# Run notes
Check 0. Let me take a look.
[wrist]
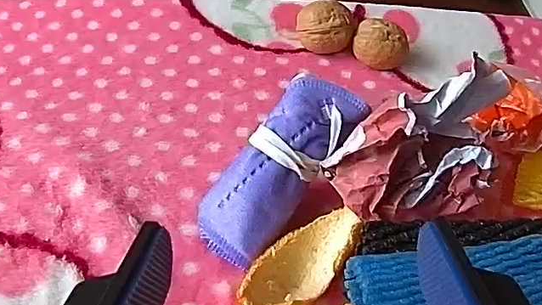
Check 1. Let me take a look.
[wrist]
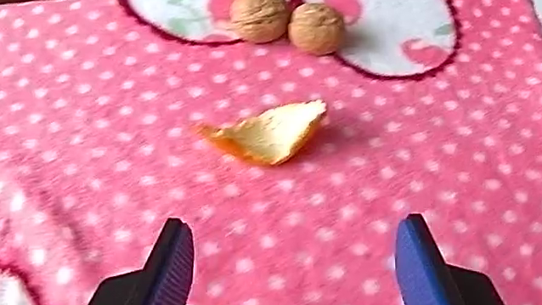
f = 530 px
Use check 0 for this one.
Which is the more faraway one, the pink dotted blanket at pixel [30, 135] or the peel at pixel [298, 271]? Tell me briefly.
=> The pink dotted blanket is the farther one.
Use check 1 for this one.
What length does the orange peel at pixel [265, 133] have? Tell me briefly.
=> I'd guess 55 millimetres.
